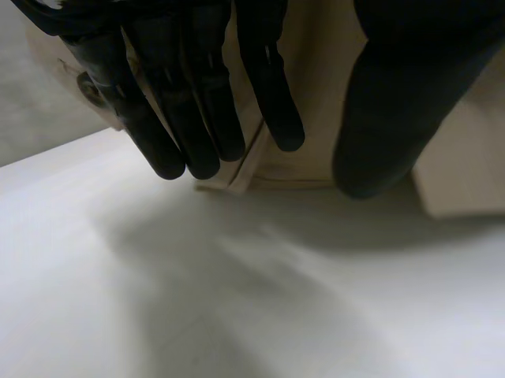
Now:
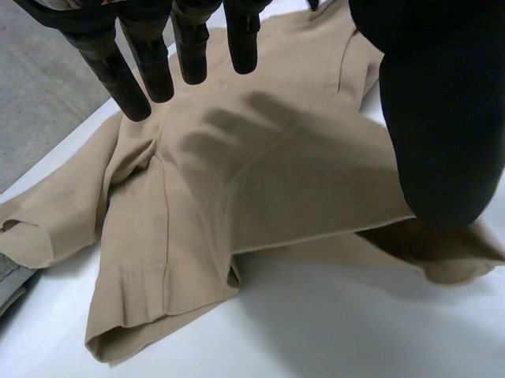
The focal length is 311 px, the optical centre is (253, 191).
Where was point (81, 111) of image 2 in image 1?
[28, 146]
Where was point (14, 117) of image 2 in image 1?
out of view
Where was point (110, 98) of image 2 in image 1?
[71, 143]
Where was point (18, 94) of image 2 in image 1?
out of view
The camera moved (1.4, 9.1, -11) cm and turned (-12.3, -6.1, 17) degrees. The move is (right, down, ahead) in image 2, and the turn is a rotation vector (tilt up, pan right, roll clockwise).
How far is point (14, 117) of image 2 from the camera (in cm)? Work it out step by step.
Match in image 1: out of view, so can't triangulate
Depth by eye: about 60.7 cm
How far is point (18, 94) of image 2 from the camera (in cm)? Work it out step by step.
Match in image 1: out of view, so can't triangulate
Depth by eye: about 60.2 cm
